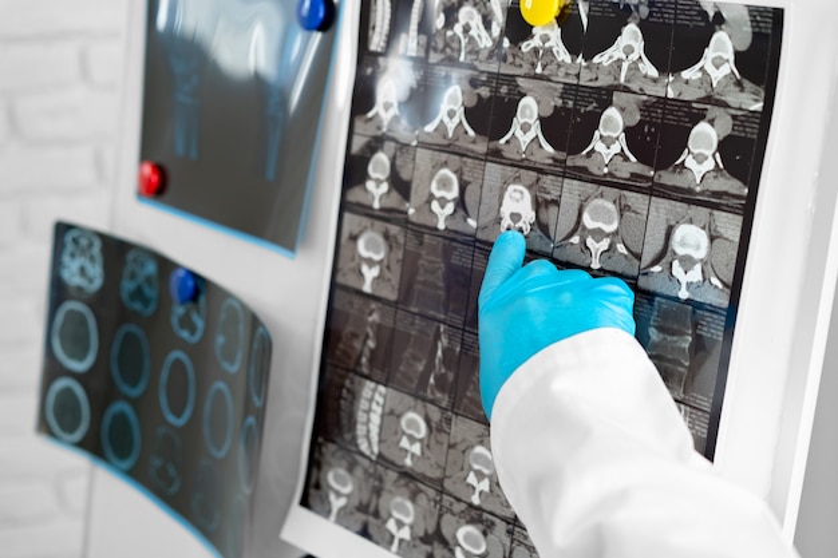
Query: Is the blue latex glove more than 9 inches wide, edge to edge? Return a boolean.
Result: false
Query: Estimate how far from the lens the blue latex glove is. [inches] A rough figure will do. Digits only.
Result: 38
